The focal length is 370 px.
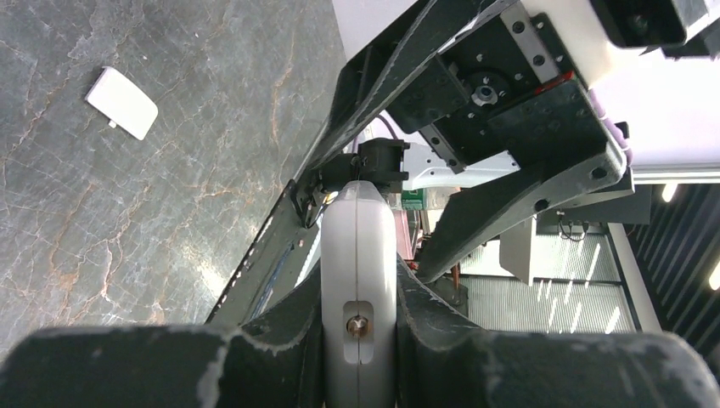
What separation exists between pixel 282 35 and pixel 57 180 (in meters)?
0.359

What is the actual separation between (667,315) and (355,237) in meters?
4.566

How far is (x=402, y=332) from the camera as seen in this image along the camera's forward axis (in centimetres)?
8.4

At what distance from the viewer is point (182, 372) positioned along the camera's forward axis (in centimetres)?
3.9

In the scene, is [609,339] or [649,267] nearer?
[609,339]

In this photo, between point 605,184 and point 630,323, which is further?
point 630,323

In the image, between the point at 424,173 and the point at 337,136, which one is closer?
the point at 337,136

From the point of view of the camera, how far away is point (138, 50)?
0.965ft

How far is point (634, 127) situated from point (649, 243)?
392.0 centimetres

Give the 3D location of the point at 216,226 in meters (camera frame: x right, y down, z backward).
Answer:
(-0.156, 0.022, -0.382)

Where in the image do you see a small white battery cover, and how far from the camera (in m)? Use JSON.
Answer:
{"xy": [121, 103], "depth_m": 0.276}

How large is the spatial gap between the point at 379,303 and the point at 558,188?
0.535 feet

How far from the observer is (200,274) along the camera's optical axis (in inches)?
14.15

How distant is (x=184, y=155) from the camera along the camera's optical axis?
0.340 m

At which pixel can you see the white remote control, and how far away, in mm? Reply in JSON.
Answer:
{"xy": [357, 255], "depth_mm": 77}

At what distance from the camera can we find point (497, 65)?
0.198 m

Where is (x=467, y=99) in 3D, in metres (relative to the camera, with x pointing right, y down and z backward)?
(0.057, -0.060, -0.207)

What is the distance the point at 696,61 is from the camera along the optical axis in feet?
2.129

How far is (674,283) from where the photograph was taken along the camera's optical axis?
133.11 inches
